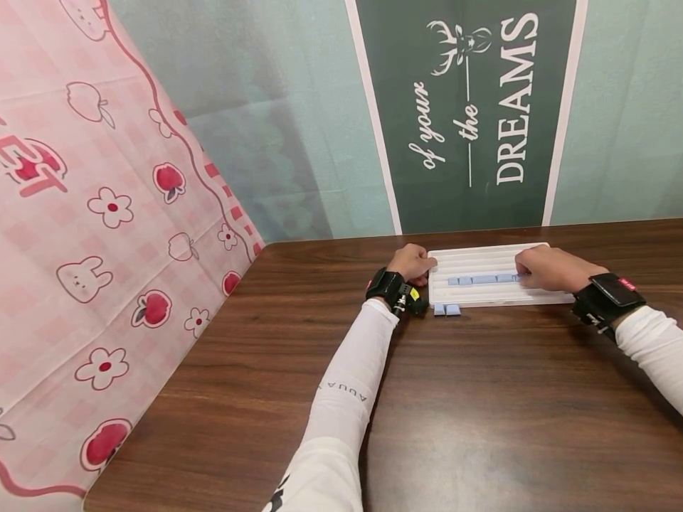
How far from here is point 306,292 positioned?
66.7 cm

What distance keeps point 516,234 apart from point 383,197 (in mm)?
299

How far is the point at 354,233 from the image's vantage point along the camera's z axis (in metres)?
0.783

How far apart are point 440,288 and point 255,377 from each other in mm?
343

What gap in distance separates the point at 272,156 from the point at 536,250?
1.728 ft

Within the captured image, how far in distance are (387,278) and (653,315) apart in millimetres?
333

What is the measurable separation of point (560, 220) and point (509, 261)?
0.178 m

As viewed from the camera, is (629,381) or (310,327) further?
(310,327)

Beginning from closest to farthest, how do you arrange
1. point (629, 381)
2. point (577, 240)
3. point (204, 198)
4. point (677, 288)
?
point (629, 381), point (677, 288), point (577, 240), point (204, 198)

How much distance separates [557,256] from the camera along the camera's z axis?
424 mm

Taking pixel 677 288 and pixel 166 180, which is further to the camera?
pixel 166 180

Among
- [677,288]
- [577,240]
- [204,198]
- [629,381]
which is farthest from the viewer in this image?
[204,198]

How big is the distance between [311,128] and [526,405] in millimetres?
603

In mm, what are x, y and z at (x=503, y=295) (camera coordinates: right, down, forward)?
(269, 73, 517)

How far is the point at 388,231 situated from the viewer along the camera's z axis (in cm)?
75.9

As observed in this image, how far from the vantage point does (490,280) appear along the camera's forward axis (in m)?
0.547

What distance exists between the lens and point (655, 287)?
465 millimetres

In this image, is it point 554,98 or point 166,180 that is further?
point 166,180

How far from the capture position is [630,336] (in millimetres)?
339

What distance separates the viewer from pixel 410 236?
74.7 centimetres

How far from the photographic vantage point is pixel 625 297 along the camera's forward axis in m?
0.344

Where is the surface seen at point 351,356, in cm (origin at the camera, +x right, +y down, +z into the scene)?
(1.4, 14.6, 43.2)

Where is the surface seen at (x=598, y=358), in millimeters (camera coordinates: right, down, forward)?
(345, 154, 405)
